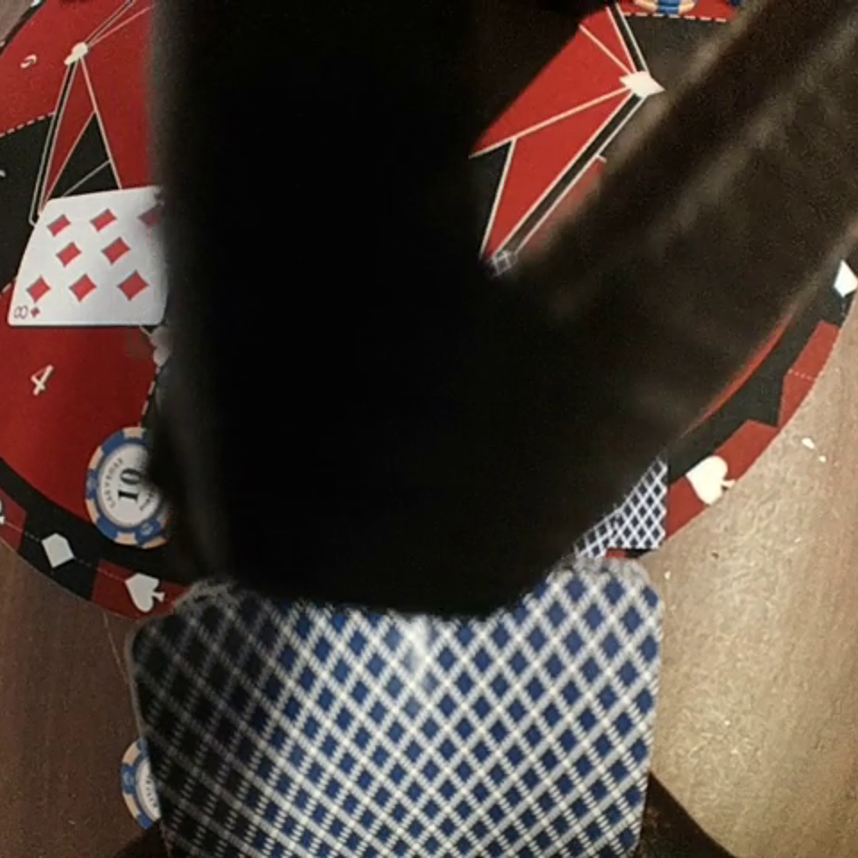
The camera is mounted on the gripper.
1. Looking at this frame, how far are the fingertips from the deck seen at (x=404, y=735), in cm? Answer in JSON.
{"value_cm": 3.8}
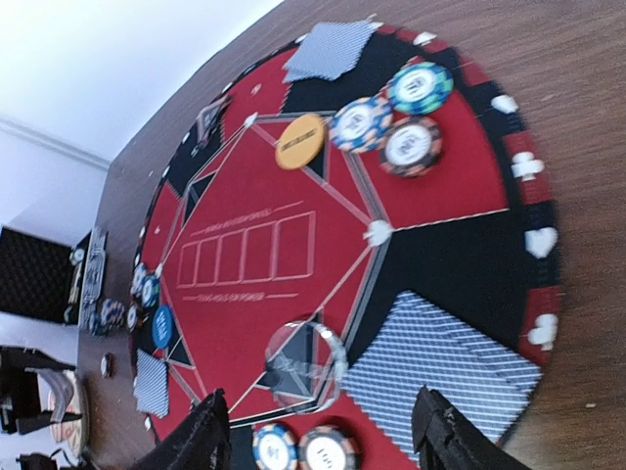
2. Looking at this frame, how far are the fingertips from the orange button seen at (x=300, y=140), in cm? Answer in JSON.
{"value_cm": 21.0}
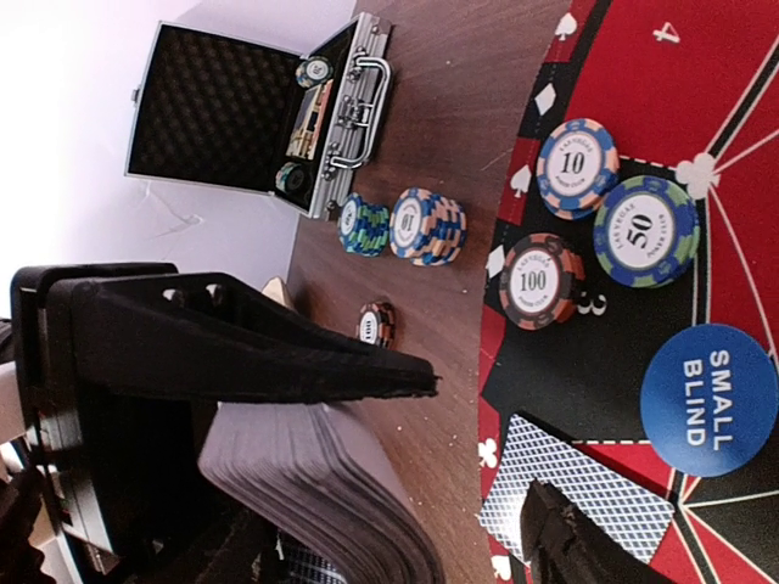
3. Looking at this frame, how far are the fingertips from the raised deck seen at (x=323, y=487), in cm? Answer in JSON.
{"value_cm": 5.0}
